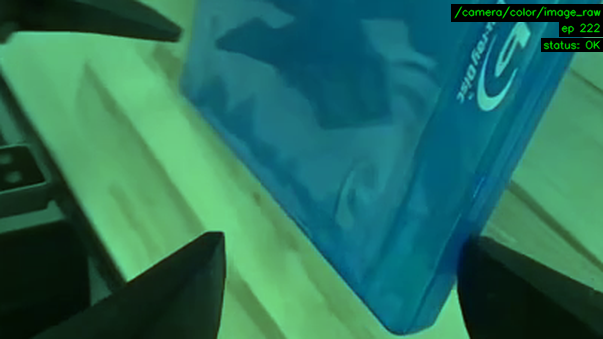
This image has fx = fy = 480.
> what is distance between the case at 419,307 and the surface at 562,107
8.6 centimetres
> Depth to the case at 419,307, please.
10.8 centimetres
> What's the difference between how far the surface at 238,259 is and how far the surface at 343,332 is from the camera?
3.9 centimetres
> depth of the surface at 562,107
15.1 centimetres
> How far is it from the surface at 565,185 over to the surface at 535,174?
0.9 centimetres
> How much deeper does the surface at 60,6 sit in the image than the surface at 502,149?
9.0 centimetres
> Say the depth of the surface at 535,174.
15.8 centimetres
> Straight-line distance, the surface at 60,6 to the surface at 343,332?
18.0 centimetres
